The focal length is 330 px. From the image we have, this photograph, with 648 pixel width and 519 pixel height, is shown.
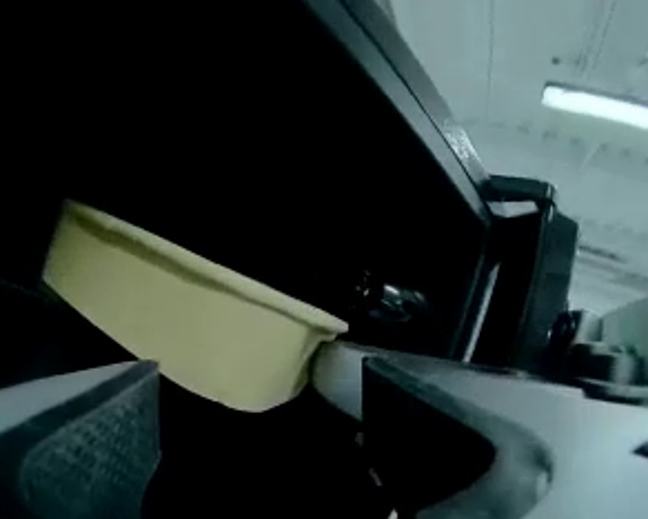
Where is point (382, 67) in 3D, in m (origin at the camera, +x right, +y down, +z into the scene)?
(0.026, -0.075, 0.121)

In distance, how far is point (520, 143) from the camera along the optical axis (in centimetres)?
311.9

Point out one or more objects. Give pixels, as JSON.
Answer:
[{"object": "container", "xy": [183, 298]}]

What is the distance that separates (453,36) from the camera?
2126 millimetres

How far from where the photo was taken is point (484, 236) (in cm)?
23.9

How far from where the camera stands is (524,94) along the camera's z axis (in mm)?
2469

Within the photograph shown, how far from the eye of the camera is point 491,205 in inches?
9.18

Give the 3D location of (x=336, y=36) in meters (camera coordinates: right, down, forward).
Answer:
(0.007, -0.077, 0.101)

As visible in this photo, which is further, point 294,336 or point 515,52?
point 515,52

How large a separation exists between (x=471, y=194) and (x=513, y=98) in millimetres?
3133

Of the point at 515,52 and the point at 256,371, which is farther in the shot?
the point at 515,52

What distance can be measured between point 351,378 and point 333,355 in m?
0.013

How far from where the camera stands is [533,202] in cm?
23.7

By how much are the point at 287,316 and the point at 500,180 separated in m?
0.199

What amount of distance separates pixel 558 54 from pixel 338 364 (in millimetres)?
2865

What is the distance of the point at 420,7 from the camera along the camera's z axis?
1.950m

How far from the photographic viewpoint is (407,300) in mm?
250
